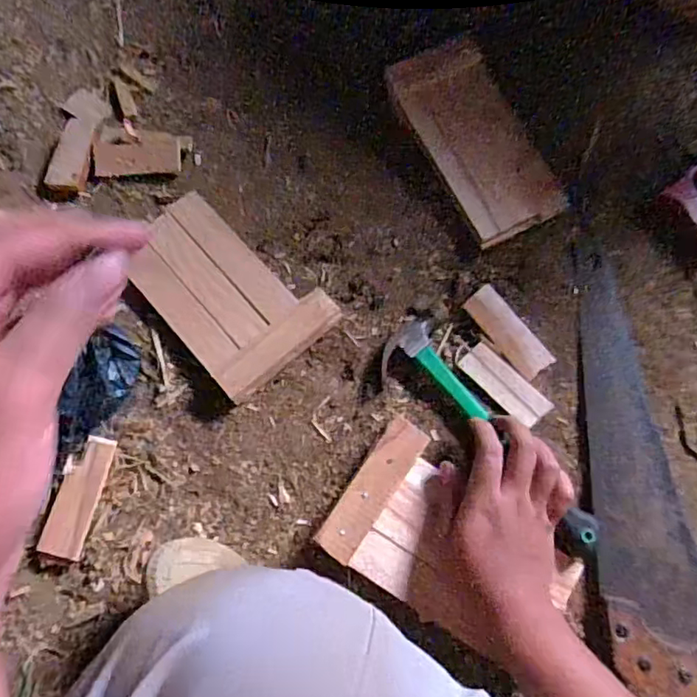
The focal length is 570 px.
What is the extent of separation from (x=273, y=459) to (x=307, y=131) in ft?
1.207

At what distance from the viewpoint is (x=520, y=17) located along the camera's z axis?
2.060 ft

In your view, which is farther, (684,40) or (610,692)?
(684,40)

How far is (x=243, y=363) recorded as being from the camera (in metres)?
0.541

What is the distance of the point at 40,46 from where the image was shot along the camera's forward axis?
2.208 ft

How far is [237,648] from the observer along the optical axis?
0.272m

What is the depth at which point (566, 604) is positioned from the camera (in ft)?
1.632

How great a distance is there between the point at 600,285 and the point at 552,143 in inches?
6.48

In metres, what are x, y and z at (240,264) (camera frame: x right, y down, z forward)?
(-0.113, -0.088, 0.592)

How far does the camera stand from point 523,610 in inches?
17.59

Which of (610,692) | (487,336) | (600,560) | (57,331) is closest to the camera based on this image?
(57,331)

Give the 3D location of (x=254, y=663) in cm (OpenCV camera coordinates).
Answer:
(-4.5, 15.1, 27.1)

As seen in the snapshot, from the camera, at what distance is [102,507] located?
522 mm

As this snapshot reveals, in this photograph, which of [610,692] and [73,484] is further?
[73,484]

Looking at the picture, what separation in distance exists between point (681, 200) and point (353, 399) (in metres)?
0.398

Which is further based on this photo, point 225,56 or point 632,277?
point 225,56

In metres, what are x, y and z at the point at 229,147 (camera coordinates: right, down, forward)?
(-0.135, -0.227, 0.638)

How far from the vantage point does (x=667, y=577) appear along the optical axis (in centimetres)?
50.0

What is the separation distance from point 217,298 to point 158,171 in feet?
0.558

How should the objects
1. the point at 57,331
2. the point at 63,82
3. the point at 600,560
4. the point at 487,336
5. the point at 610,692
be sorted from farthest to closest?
the point at 63,82, the point at 487,336, the point at 600,560, the point at 610,692, the point at 57,331

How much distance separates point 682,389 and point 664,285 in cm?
10.7

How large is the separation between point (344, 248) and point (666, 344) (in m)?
0.339

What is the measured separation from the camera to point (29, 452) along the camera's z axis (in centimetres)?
19.2
